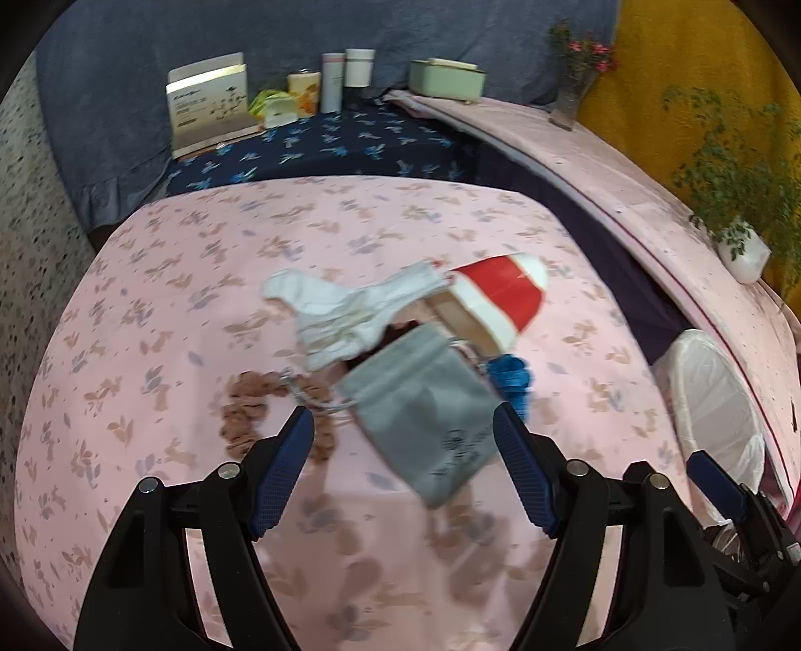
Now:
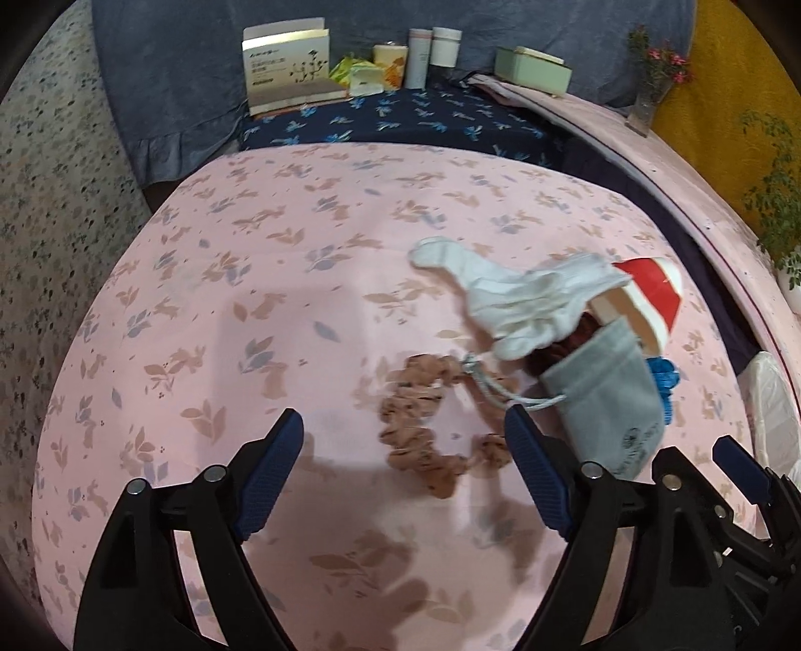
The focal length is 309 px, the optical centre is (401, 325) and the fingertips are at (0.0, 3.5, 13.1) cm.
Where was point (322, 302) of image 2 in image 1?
[195, 335]
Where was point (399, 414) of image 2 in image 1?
[230, 418]
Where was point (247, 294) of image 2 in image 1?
[149, 333]
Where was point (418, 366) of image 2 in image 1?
[242, 381]
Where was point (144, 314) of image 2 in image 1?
[83, 353]
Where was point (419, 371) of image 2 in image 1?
[242, 385]
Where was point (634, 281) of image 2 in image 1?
[473, 283]
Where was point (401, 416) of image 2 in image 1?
[232, 419]
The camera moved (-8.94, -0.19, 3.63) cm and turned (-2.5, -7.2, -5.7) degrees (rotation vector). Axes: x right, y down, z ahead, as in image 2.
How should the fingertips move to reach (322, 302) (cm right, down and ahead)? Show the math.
Match in image 1: (195, 335)
Lens distortion: too large to triangulate
Estimated depth ≈ 19.6 cm
Right of the camera = (x - centre x) · depth / focal length = (322 - 401) · 19.6 / 309 = -5.0 cm
Down from the camera = (y - centre y) · depth / focal length = (302 - 325) · 19.6 / 309 = -1.5 cm
From the fingertips = (right, down, depth) - fingertips = (-5.0, -1.5, 19.6) - (0.0, 3.5, 13.1) = (-5.0, -5.0, 6.5) cm
Would the fingertips close on that exact spot? no
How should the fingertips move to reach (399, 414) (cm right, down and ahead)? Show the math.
Match in image 1: (230, 418)
Lens distortion: too large to triangulate
Estimated depth ≈ 14.8 cm
Right of the camera = (x - centre x) · depth / focal length = (399 - 401) · 14.8 / 309 = -0.1 cm
Down from the camera = (y - centre y) · depth / focal length = (414 - 325) · 14.8 / 309 = 4.3 cm
From the fingertips = (right, down, depth) - fingertips = (-0.1, 4.3, 14.8) - (0.0, 3.5, 13.1) = (-0.1, 0.8, 1.7) cm
Would the fingertips close on that exact spot? maybe
